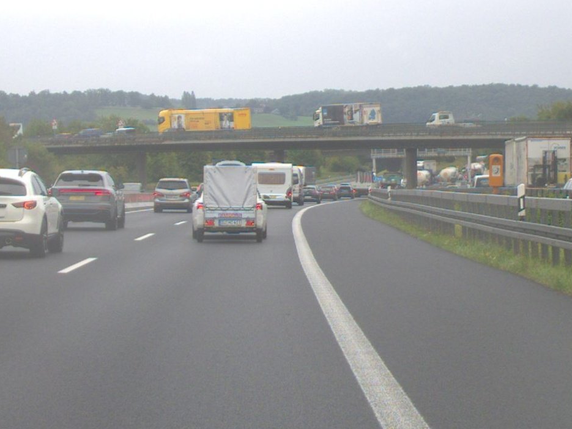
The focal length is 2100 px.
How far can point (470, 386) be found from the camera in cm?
1505

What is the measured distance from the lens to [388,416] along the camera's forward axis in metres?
13.2

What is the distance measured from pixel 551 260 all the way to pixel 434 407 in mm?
20858

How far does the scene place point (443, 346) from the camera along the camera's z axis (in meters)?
18.7

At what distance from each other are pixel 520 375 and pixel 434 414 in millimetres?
2787

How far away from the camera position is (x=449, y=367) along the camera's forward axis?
16.5 m

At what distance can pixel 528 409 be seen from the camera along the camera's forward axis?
13.8m

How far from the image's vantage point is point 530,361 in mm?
17363

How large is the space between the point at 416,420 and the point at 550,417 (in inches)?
37.1

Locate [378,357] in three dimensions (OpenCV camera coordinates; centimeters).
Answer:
(78, 119, 1753)

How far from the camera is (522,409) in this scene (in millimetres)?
13769

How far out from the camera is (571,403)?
1411 cm

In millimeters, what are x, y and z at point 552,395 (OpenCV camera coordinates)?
(1856, 1253, 14637)

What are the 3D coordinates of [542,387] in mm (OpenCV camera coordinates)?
(1837, 1233, 15030)

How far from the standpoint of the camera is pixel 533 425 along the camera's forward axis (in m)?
12.9
